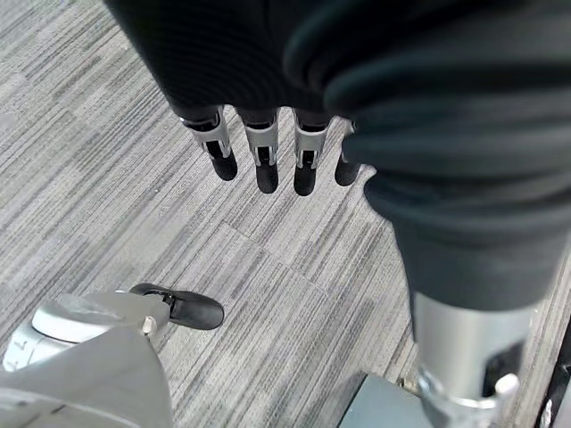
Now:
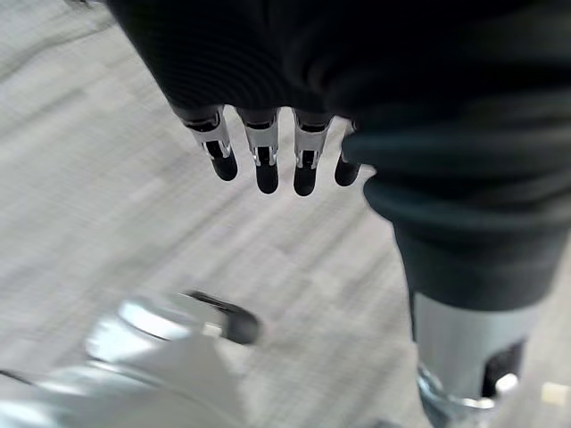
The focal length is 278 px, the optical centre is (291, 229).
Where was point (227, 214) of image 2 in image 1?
[157, 195]
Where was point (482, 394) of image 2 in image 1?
on the gripper
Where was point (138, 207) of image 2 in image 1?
[55, 202]
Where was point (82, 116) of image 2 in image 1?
out of view
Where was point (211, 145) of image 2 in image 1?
on the gripper
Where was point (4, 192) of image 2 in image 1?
out of view
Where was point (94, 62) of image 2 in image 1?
out of view
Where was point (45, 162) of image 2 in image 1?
out of view
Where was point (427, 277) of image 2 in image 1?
on the gripper
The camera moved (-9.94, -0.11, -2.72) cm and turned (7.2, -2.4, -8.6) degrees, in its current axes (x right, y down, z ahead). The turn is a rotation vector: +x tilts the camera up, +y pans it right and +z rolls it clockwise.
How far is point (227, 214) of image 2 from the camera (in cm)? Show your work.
Match in image 1: (157, 195)
Lens distortion: small
Corrected for the turn = (157, 195) rotated by (-7.2, 2.4, 8.6) degrees = (176, 212)
Shift in x = 176 - 227 = -51 px
Pixels from centre = 176 - 291 = -115 px
Depth = (focal length * move right - pixels from centre * move ahead) / shift = (278 * (-9.94) - (-115) * (-2.72)) / (-51) = (-2763.32 - 312.8) / (-51) = -3076.12 / (-51) = 60.3 cm
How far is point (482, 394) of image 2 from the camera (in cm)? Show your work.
Match in image 1: it moves with the camera, so can't triangulate
Depth by eye ≈ 7.3 cm
